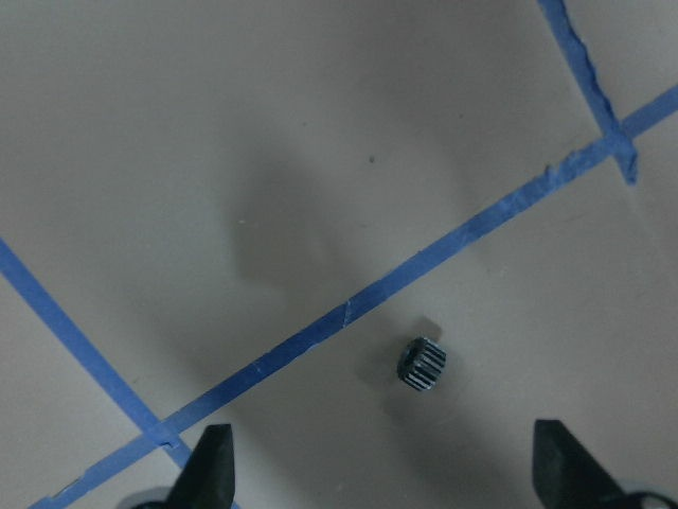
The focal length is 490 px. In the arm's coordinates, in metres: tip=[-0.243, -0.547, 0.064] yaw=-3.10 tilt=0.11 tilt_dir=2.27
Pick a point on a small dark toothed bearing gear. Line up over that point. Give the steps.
Small dark toothed bearing gear: pixel (422, 360)
Going straight down, the gripper lands at: (360, 353)
Gap right in the image: about 0.026 m
Gap up in the image: about 0.000 m
Image right, in the arm's axes = (cos(yaw), sin(yaw)) = (cos(-3.10), sin(-3.10)) = (-0.999, -0.042)
Image up, in the arm's axes = (-sin(yaw), cos(yaw)) = (0.042, -0.999)
Move = gap right * image right + gap up * image up = 0.026 * (-0.999, -0.042) + 0.000 * (0.042, -0.999) = (-0.026, -0.001) m
Goal = tip + move = (-0.243, -0.547) + (-0.026, -0.001) = (-0.269, -0.548) m
Length of the move = sqrt((-0.026)^2 + (-0.001)^2) = 0.026 m
Lined up already (within 0.02 m)? 0.026 >= 0.02, so no
